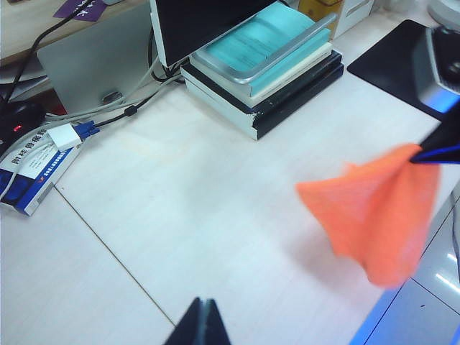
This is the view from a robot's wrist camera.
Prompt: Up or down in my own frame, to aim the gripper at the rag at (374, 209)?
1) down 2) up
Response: 1

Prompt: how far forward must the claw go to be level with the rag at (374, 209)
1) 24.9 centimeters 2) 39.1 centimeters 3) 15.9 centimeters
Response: 1

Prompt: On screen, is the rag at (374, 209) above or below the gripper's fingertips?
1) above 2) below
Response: 1

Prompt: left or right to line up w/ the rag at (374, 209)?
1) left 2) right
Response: 2

